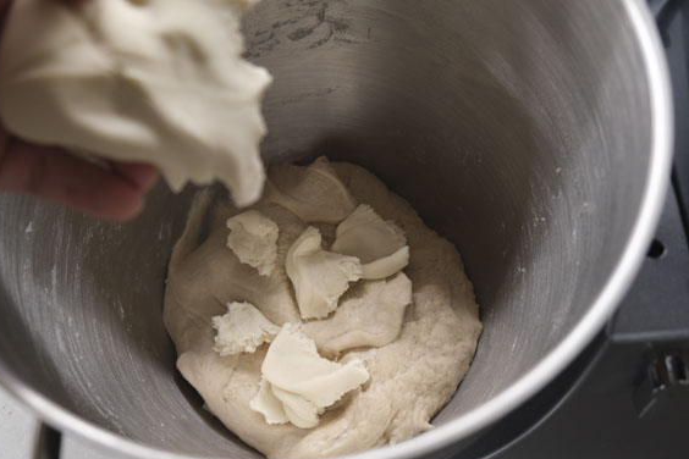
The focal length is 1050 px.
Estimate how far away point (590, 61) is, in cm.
39.7
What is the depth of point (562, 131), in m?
0.43
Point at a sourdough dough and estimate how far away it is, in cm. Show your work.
Pixel: (389, 364)
Edge pixels: (169, 283), (472, 354)
Apparent span = √((472 − 169)² + (354 − 283)²) = 311 px
Actual span ≈ 14.5 cm
Depth = focal length × actual span ÷ apparent span = 1050 × 14.5 ÷ 311 = 49.0 cm
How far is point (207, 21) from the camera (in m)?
0.36
